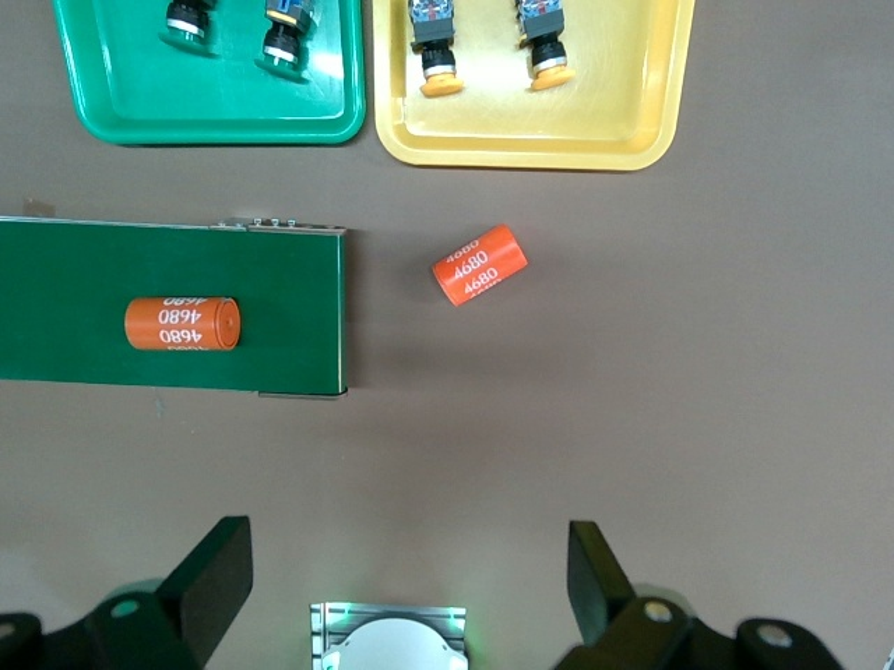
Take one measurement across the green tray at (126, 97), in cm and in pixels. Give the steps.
True size ≈ 25.2 cm
Edges: (67, 72), (363, 72)
Size in pixels = 363 − 67 = 296 px
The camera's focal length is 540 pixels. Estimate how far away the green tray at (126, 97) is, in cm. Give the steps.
Depth = focal length × true size / size in pixels = 540 × 25.2 / 296 = 46.0 cm
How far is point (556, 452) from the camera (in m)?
0.61
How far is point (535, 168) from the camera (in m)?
0.51
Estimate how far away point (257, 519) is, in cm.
63.9
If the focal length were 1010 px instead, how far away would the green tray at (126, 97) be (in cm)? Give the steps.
Depth = focal length × true size / size in pixels = 1010 × 25.2 / 296 = 86.0 cm
